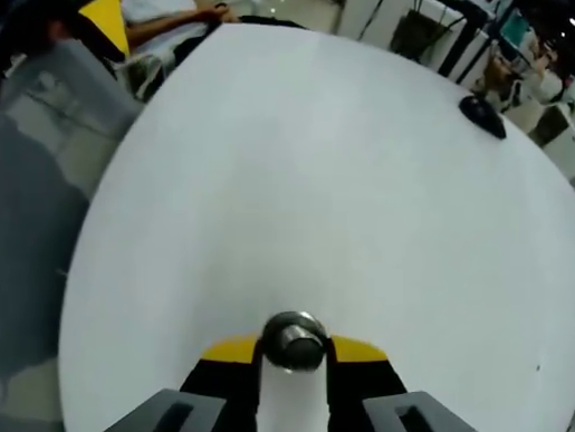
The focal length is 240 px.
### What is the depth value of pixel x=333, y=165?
0.203 m

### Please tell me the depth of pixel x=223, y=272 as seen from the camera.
0.161 m

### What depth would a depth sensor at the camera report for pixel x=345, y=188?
0.195 m

